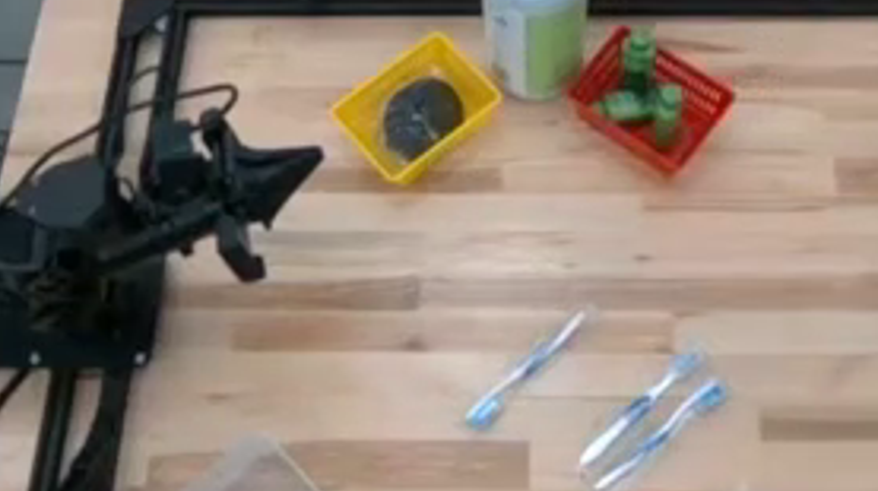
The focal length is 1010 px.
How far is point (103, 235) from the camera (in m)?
0.81
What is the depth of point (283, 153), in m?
0.88
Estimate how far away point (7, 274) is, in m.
0.84
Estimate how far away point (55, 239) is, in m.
0.83
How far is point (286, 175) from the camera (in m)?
0.87
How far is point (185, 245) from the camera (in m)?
0.87
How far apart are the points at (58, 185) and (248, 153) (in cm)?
15.6
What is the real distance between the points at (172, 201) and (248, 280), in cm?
9.4
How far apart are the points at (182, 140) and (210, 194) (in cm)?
5.4
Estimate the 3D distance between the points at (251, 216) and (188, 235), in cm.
5.6
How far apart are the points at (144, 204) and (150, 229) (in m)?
0.02
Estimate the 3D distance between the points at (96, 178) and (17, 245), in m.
0.12
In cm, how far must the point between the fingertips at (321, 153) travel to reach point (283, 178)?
4.0
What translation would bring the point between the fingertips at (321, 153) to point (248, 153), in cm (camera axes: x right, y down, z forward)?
-6.2, 0.0, -0.9
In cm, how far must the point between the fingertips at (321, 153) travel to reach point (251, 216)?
8.1
